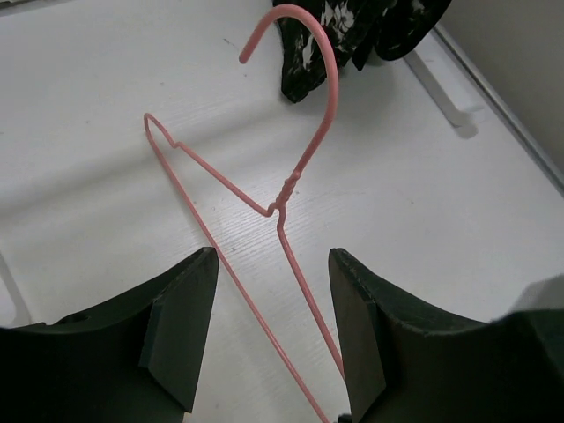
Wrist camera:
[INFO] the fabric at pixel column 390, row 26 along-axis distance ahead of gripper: 30.1 centimetres
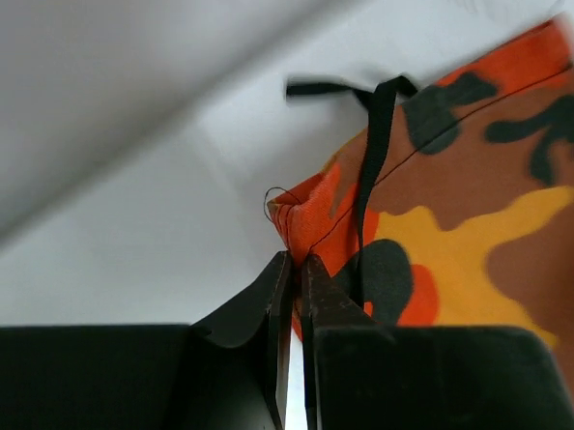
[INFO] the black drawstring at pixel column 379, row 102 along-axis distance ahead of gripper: 7.0 centimetres
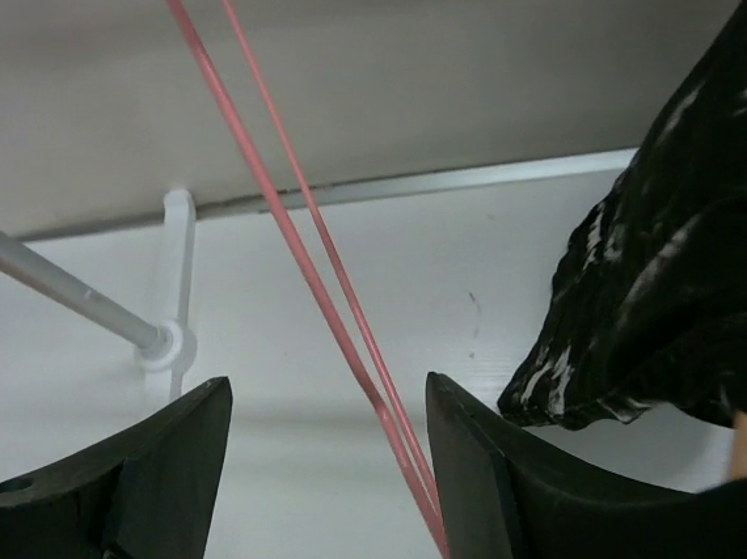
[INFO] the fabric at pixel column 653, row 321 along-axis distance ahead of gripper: 4.8 centimetres
